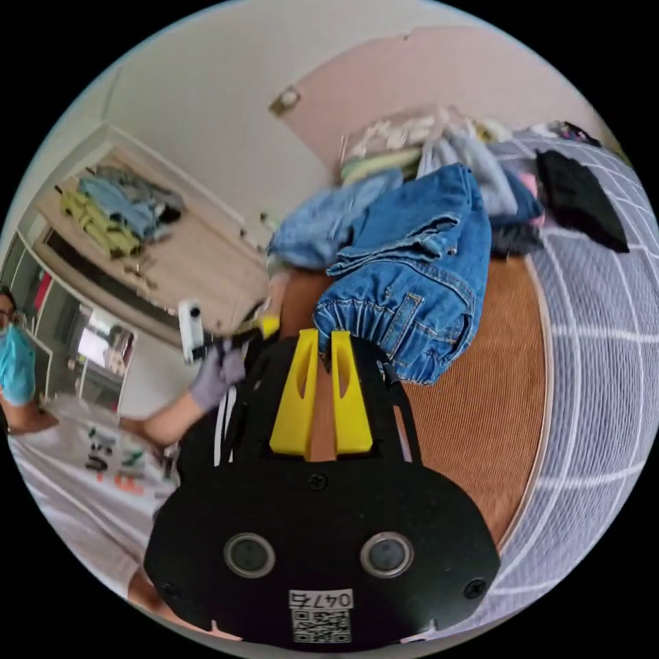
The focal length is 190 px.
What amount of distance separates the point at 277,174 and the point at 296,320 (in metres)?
1.266

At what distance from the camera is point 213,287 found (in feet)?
4.558

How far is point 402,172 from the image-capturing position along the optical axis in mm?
472

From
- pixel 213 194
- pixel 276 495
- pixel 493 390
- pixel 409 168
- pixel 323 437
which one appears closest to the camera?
pixel 276 495

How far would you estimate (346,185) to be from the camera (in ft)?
1.935

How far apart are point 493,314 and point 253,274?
2.057m

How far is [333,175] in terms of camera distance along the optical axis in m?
1.030

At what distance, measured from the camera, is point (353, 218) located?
0.427m

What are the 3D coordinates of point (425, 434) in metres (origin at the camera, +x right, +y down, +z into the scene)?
(0.146, 0.159, 0.259)

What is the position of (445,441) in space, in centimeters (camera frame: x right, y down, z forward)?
(17.1, 16.3, 23.6)

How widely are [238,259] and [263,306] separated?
1.481 metres

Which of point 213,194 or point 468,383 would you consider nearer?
point 468,383

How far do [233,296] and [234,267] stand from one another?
36.4 centimetres

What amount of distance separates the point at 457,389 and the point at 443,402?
3.0 cm

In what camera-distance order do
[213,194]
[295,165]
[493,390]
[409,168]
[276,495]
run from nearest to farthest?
[276,495]
[493,390]
[409,168]
[295,165]
[213,194]

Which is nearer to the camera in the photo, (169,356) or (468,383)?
(468,383)

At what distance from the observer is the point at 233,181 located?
1.164 metres

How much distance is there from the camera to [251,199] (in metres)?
1.337

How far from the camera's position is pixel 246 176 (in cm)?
112.2

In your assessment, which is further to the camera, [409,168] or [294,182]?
[294,182]

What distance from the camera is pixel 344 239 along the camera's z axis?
43.8cm

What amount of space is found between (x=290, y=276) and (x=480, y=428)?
2.453ft

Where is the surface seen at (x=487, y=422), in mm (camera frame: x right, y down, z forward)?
(226, 129, 207)
